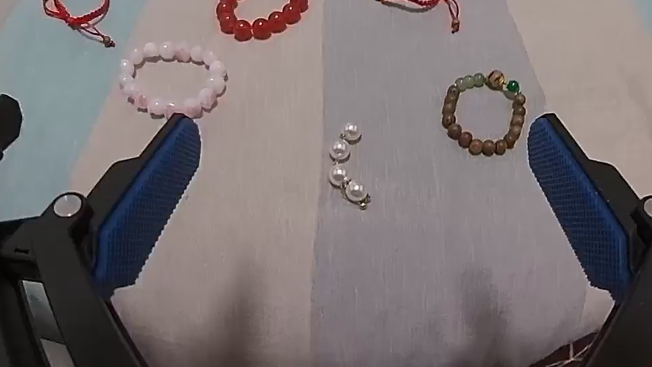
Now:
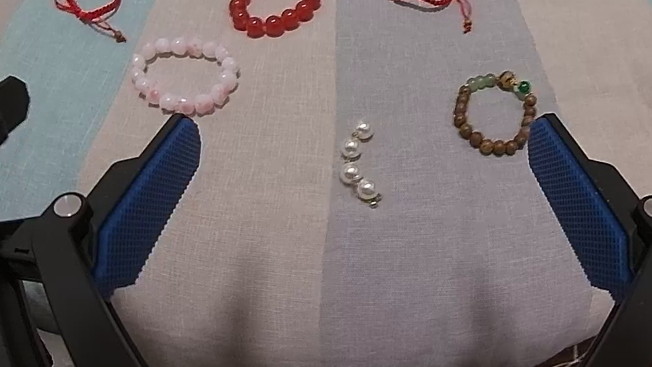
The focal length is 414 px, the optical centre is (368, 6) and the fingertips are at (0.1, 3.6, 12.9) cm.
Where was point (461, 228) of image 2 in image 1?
[452, 228]
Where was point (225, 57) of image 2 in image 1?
[212, 61]
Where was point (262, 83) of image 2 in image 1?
[251, 86]
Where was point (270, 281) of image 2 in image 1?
[263, 284]
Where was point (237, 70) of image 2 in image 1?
[225, 74]
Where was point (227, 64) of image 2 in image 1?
[215, 67]
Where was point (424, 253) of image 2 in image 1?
[415, 253]
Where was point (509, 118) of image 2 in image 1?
[499, 117]
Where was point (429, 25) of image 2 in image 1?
[416, 25]
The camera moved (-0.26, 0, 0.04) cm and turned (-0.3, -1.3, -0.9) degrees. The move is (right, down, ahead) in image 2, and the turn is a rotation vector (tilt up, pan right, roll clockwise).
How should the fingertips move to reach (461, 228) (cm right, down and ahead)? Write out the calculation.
In image 1: (452, 228)
Lens distortion: too large to triangulate
Depth by eye ≈ 18.9 cm
Right of the camera ≈ 4.8 cm
Down from the camera ≈ 11.6 cm
From the fingertips = (right, down, depth) - fingertips = (4.8, 11.6, 18.9) - (0.1, 3.6, 12.9) = (4.7, 8.0, 6.0) cm
Between the fingers? no
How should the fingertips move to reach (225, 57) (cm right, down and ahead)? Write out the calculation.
In image 1: (212, 61)
Lens distortion: small
Corrected for the turn = (212, 61) rotated by (0.3, 1.3, 0.9) degrees = (222, 56)
Shift in x = 222 - 225 = -3 px, too small to triangulate
Depth by eye ≈ 26.2 cm
Right of the camera ≈ -9.5 cm
Down from the camera ≈ 3.4 cm
From the fingertips = (right, down, depth) - fingertips = (-9.5, 3.4, 26.2) - (0.1, 3.6, 12.9) = (-9.6, -0.2, 13.3) cm
Between the fingers? no
